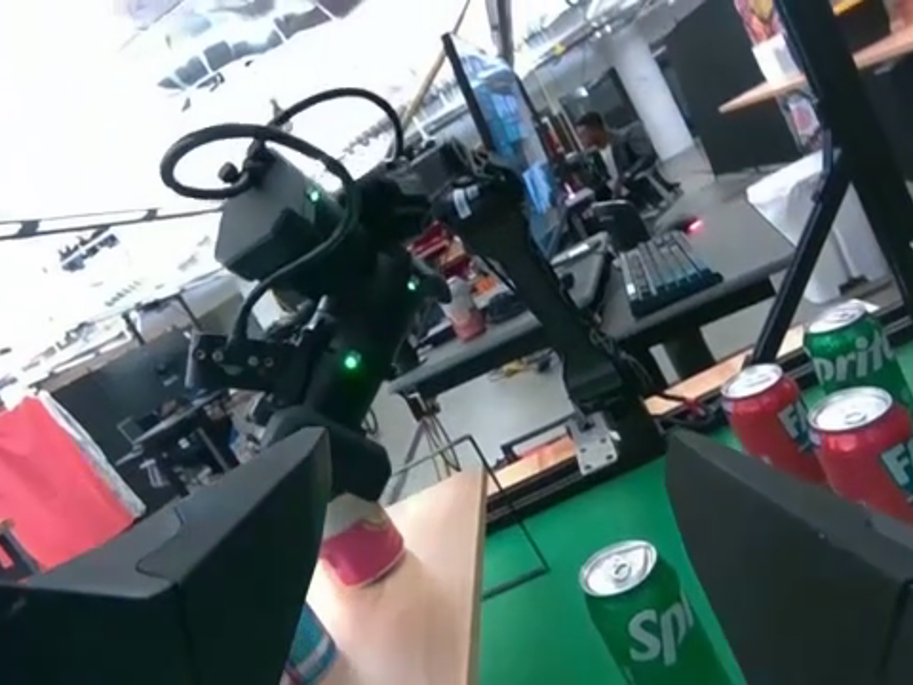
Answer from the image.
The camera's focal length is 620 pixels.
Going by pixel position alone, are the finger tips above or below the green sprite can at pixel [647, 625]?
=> above
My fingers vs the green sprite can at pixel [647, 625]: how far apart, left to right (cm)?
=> right: 12.0 centimetres
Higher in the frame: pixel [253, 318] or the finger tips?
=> pixel [253, 318]
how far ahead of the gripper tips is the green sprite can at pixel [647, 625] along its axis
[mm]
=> roughly 211 millimetres
